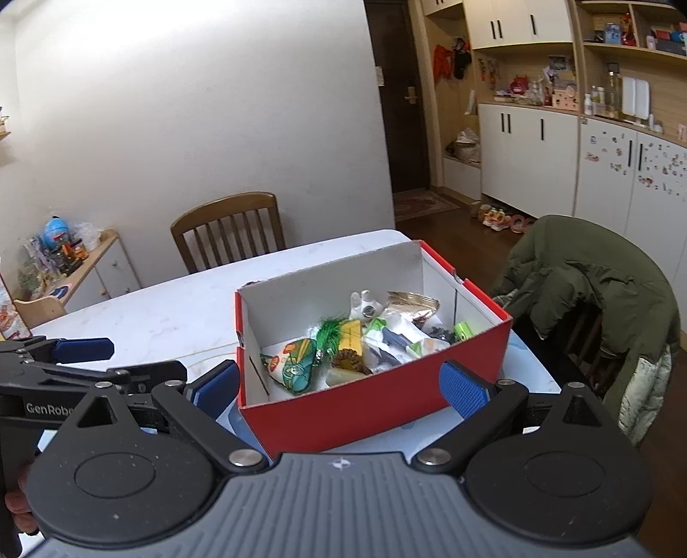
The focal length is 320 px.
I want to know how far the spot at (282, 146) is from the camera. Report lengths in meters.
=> 1.237
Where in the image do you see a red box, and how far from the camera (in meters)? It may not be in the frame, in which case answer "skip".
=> (378, 412), 0.300 m
